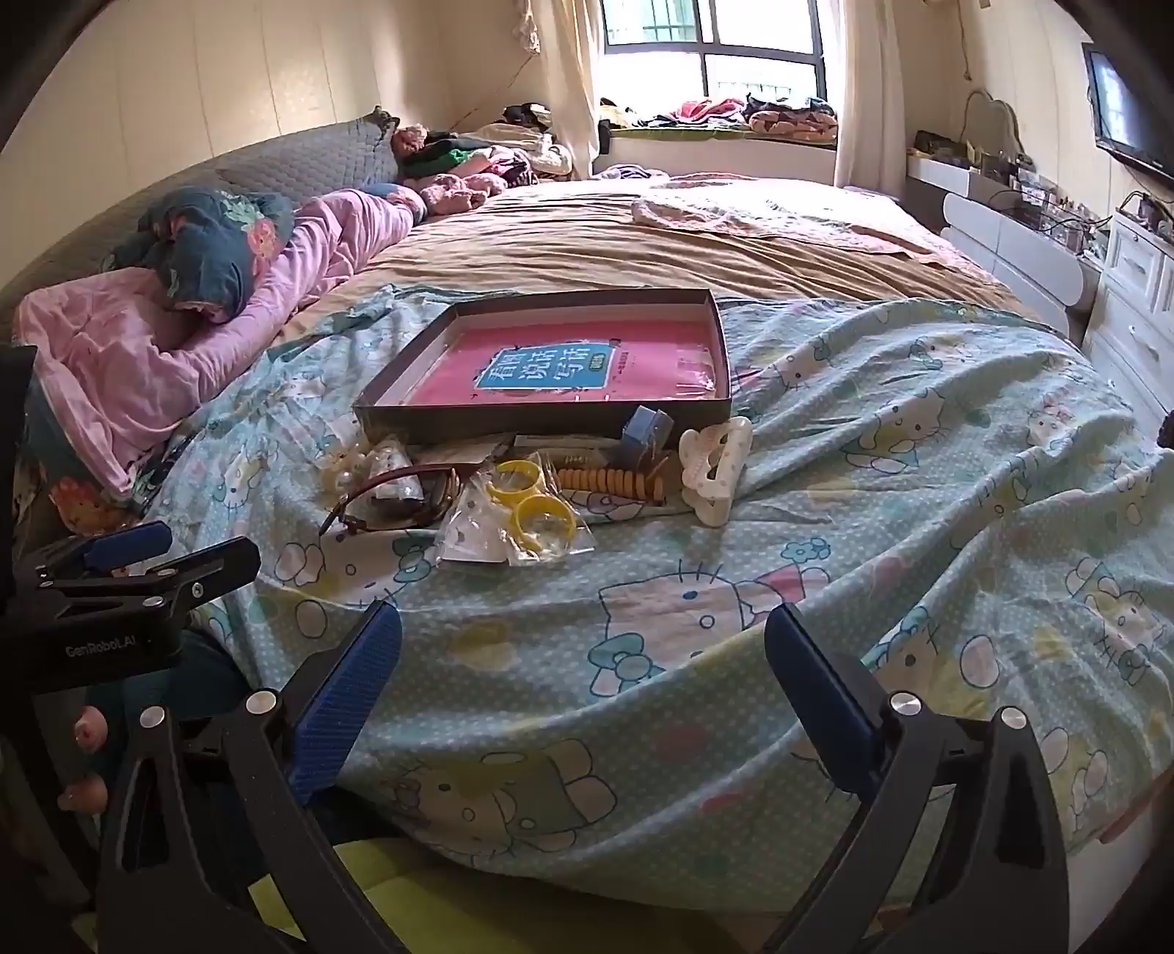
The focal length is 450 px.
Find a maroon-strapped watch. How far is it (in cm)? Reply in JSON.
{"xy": [398, 498], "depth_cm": 28.5}
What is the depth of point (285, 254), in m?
0.705
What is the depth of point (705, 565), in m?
0.234
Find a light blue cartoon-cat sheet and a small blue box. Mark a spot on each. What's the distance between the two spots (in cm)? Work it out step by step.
Light blue cartoon-cat sheet: pixel (916, 475), depth ~ 25.4 cm
Small blue box: pixel (646, 429), depth ~ 27.3 cm
Offset across the image ~ 19.9 cm
Depth offset = 27.3 - 25.4 = 1.9 cm
Total distance = sqrt(offset across the image**2 + depth offset**2) = sqrt(19.9**2 + 1.9**2) = 20.0 cm
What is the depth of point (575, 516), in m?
0.260
